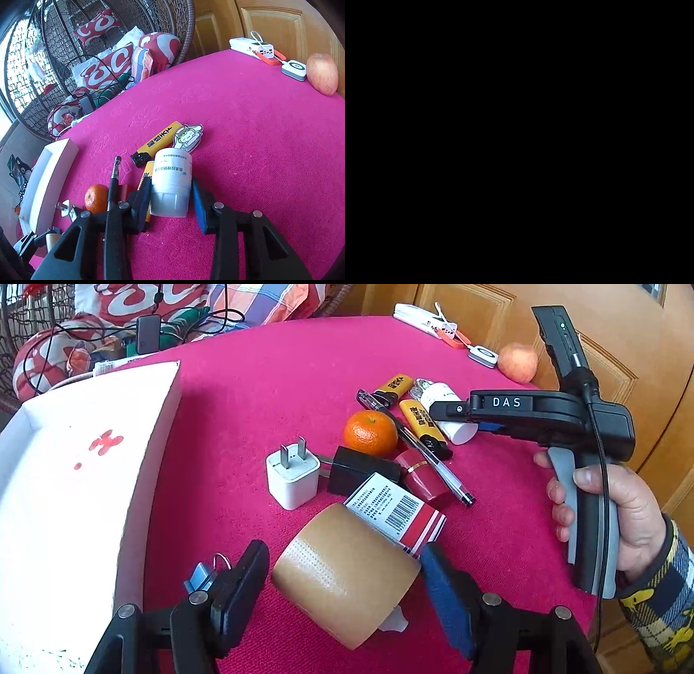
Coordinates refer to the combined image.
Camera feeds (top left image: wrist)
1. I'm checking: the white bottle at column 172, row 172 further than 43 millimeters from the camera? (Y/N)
Y
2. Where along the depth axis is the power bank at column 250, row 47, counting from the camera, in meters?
That's 0.238 meters.
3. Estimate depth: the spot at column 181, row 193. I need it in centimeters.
9.9 centimeters or so.
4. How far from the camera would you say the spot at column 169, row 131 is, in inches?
Depth: 6.7 inches.
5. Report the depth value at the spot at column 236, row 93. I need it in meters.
Estimated at 0.186 meters.
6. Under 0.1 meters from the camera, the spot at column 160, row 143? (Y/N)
N
